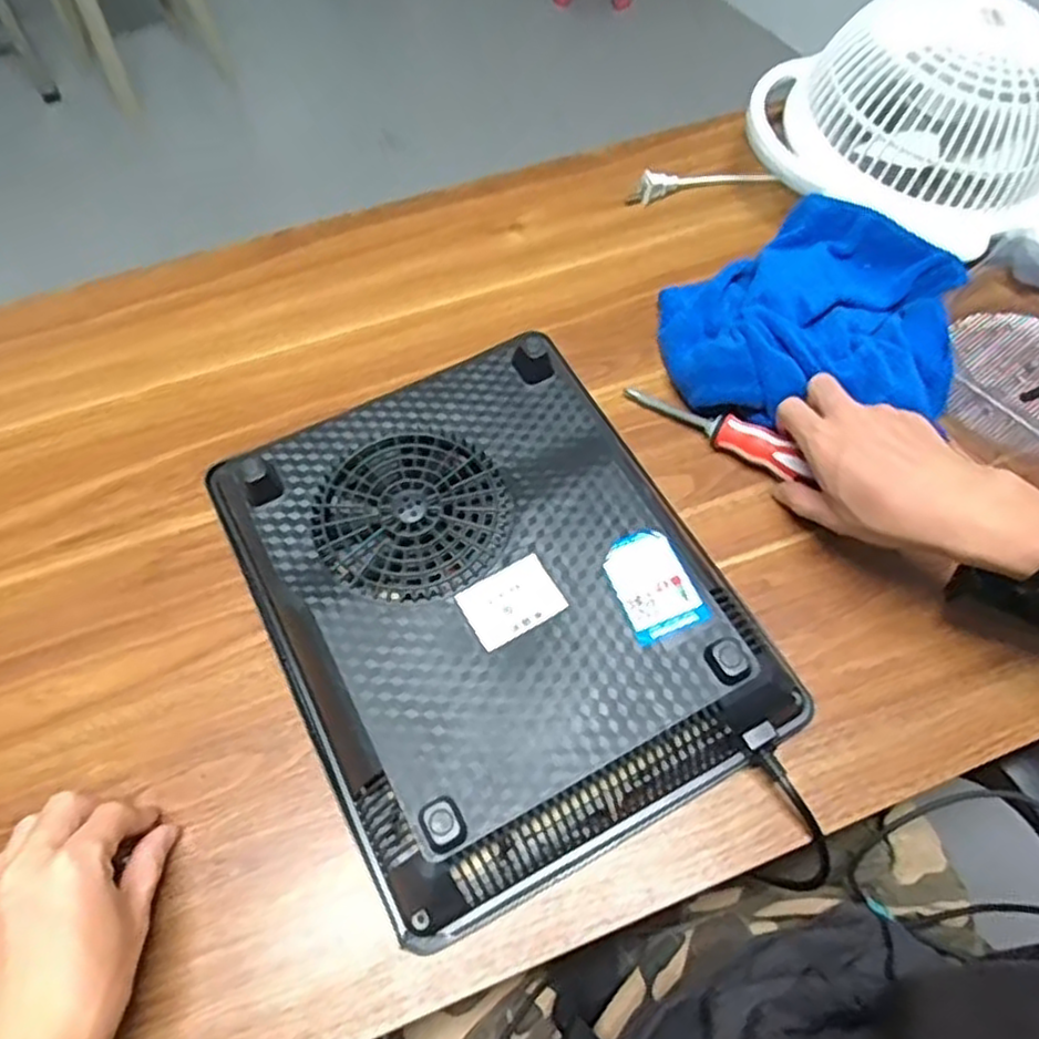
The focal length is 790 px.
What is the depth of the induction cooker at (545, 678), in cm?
49.3
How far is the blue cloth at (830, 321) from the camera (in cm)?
60.0
